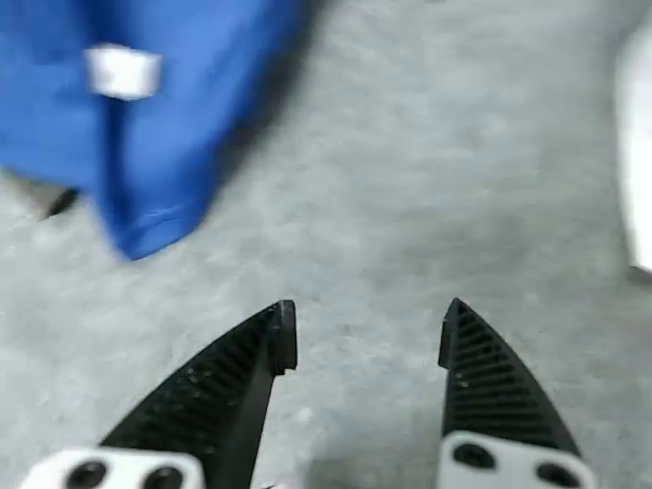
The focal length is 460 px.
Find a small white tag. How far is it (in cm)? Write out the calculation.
Location: (123, 71)
Opposite edges: (90, 66), (158, 79)
Apparent size = √((158 − 90)² + (79 − 66)²) = 69 px
Real size ≈ 2.9 cm
Depth = focal length × real size ÷ apparent size = 460 × 2.9 ÷ 69 = 19.3 cm
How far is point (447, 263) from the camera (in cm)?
19.6
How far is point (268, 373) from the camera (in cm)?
11.5
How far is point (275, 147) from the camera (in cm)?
19.5
